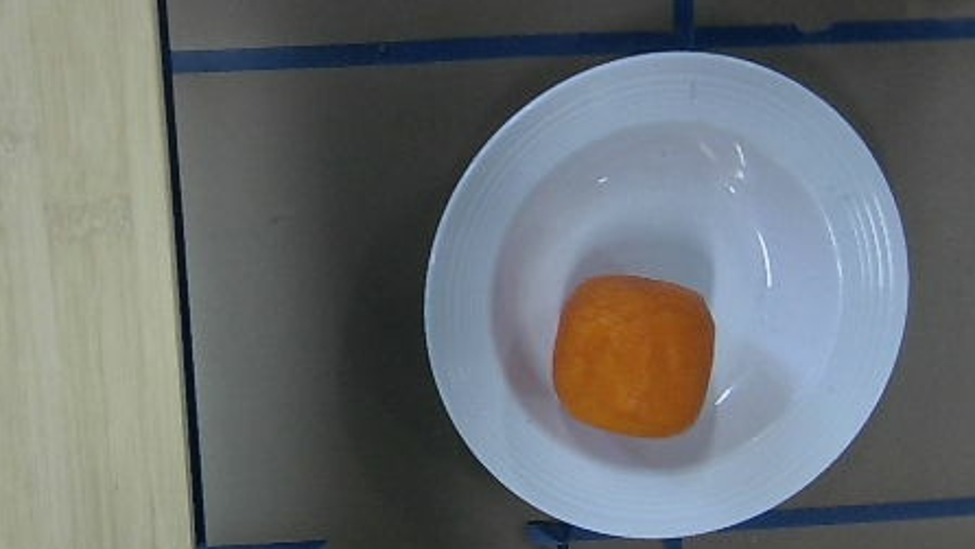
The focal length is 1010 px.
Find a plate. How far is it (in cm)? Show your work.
Position in the image: (700, 171)
Edges: (666, 53), (666, 536)
Apparent size = 536 − 53 = 483 px
True size ≈ 22.3 cm
Depth = focal length × true size / apparent size = 1010 × 22.3 / 483 = 46.6 cm
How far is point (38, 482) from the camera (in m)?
0.477
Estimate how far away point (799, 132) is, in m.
0.448
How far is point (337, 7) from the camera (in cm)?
45.5
